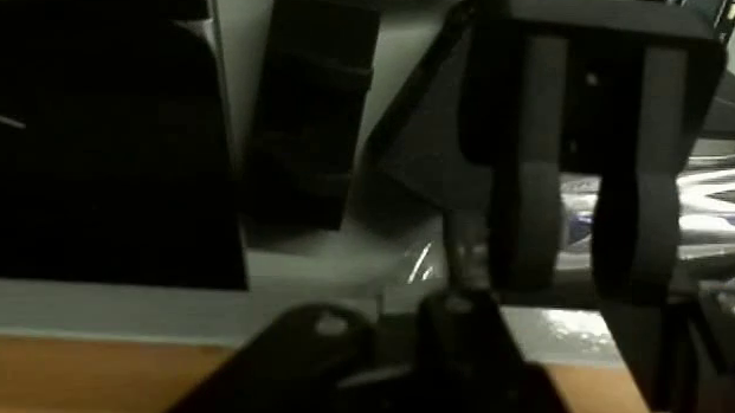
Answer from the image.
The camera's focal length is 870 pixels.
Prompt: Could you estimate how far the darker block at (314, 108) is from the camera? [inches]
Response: 11.0 inches

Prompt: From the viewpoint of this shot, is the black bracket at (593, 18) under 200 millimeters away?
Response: Yes

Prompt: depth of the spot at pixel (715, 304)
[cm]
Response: 12.8 centimeters

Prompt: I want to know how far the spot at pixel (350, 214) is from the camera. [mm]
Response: 320 millimeters

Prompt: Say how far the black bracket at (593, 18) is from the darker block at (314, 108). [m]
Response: 0.157 meters

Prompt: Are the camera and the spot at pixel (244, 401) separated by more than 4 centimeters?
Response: Yes

